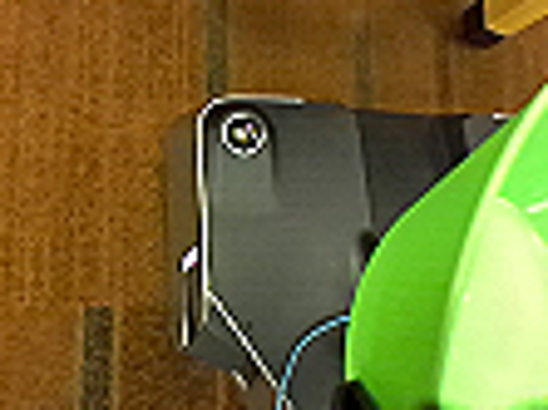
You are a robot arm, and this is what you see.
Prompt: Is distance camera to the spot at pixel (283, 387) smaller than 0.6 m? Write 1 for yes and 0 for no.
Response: 1

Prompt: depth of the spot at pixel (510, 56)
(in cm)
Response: 114.3 cm

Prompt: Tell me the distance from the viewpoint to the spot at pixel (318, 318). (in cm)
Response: 51.3 cm

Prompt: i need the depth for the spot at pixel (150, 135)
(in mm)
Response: 811 mm

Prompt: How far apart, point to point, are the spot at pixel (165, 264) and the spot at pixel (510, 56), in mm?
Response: 1003 mm

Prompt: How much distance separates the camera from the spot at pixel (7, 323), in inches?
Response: 27.9 in

